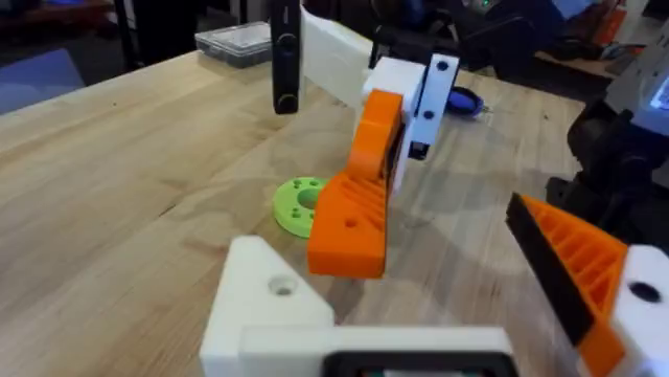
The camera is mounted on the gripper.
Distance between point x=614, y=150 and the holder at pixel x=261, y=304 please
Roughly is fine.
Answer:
Approx. 362 mm.
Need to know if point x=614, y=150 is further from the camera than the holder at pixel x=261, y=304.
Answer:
Yes.
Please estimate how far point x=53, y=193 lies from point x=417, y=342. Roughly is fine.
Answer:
Approx. 456 mm.
